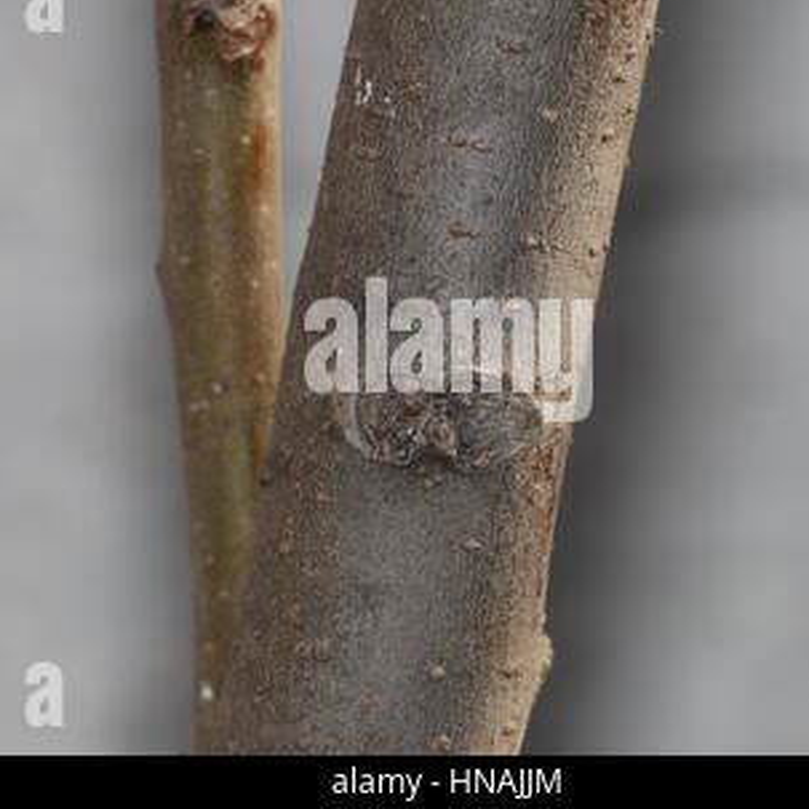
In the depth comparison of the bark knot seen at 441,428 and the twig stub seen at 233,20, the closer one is the bark knot.
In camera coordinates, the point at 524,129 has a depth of 185 millimeters.
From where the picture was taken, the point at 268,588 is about 194 millimeters away.
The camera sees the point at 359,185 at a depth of 187 millimeters.
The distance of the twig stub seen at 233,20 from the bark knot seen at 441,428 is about 69 millimeters.
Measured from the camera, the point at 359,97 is 188 millimeters away.
